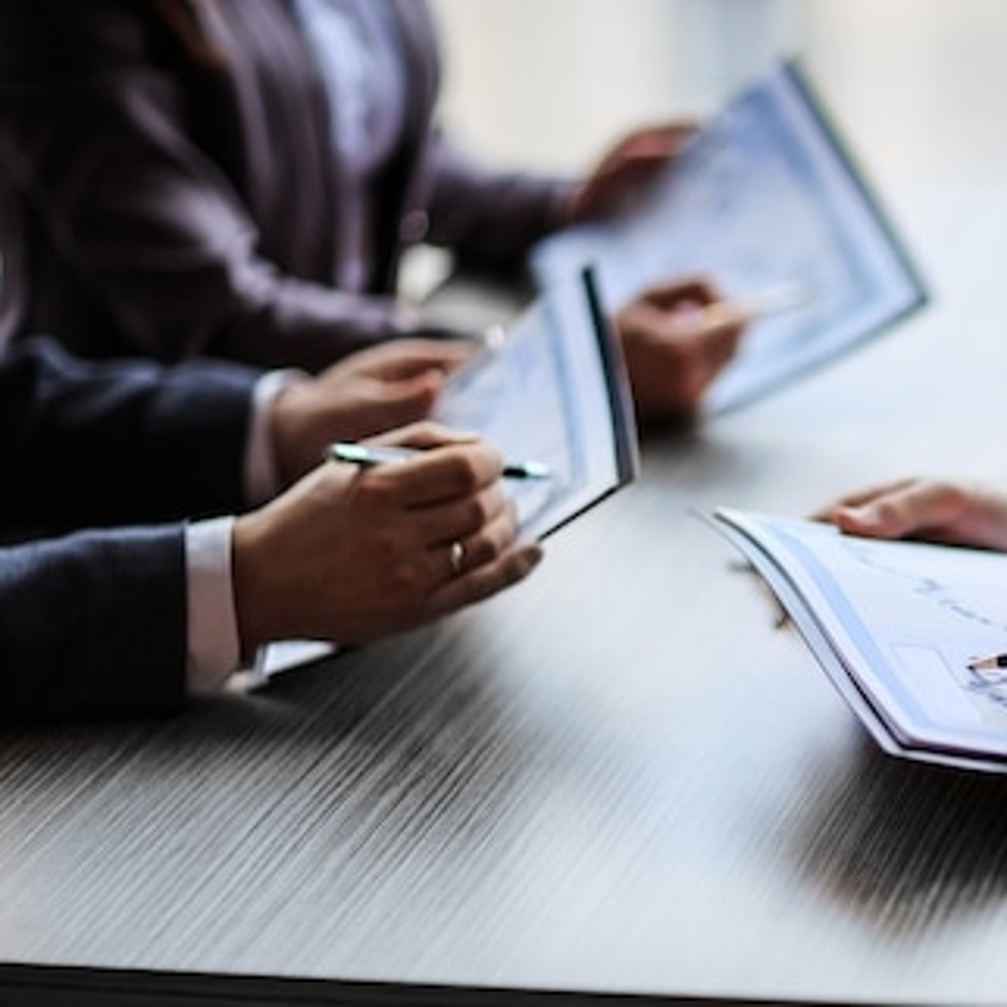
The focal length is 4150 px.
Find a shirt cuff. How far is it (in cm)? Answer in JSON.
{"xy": [211, 608], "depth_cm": 218.6}
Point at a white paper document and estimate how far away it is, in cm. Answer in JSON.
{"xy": [939, 636], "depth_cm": 211.9}
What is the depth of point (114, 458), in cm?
251.7
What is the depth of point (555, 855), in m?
2.01
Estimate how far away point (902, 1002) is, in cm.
185.9
